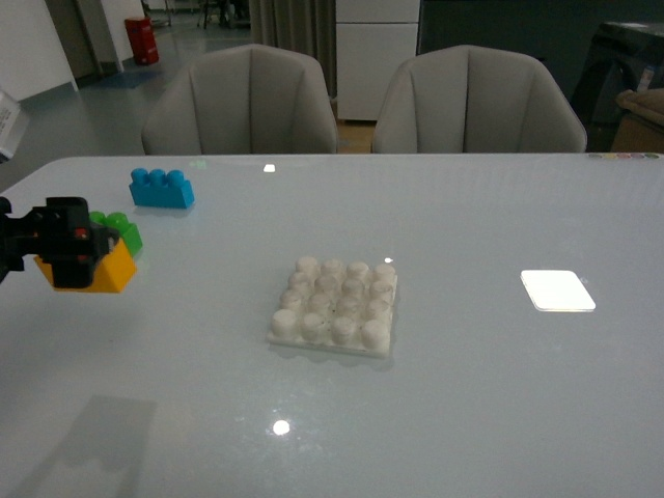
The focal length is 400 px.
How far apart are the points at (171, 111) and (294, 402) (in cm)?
78.3
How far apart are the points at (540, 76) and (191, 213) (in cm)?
86.4
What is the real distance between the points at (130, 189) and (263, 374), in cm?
42.8
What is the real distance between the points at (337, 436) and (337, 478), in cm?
3.6
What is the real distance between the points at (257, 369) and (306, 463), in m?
0.110
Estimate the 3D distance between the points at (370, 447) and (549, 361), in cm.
20.3
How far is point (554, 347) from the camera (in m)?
0.418
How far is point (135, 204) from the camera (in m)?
0.654
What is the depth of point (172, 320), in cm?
46.3
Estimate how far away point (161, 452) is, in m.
0.343
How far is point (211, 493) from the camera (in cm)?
31.3
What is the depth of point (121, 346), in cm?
43.9
